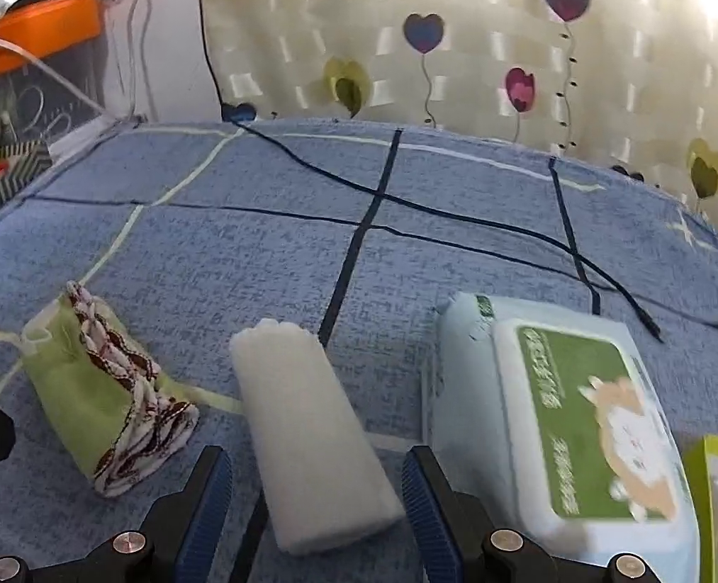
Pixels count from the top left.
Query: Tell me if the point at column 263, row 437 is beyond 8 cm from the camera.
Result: Yes
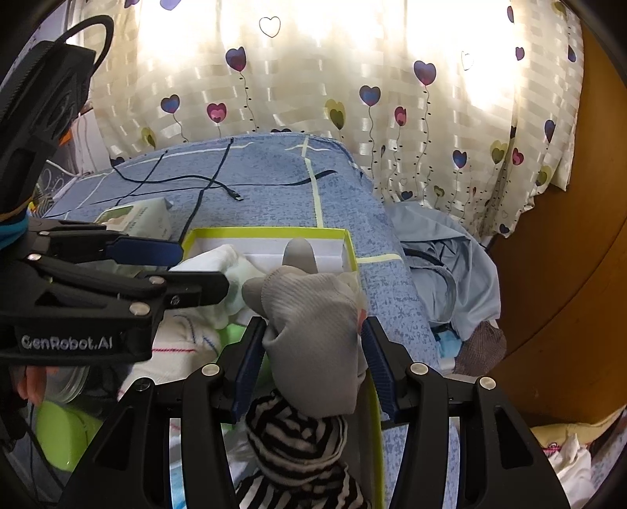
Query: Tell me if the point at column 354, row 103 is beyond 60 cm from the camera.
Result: No
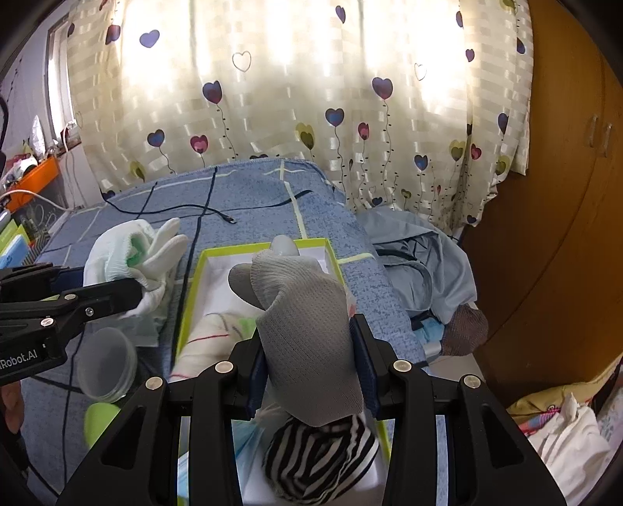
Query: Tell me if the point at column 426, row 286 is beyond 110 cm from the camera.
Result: No
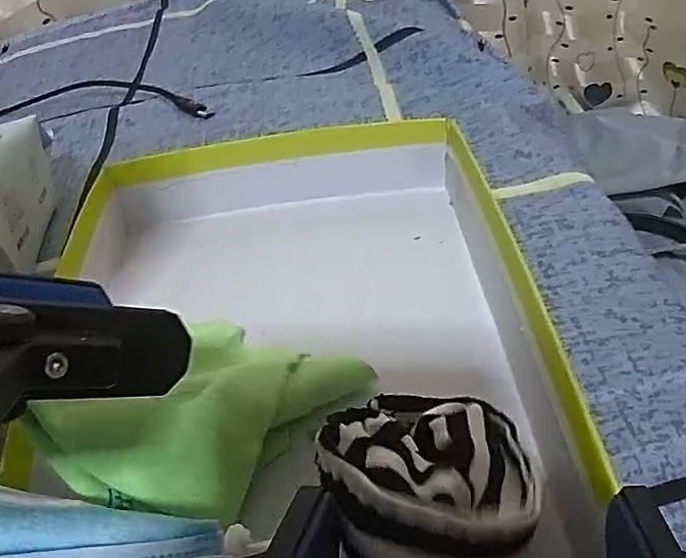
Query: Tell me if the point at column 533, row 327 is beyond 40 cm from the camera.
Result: No
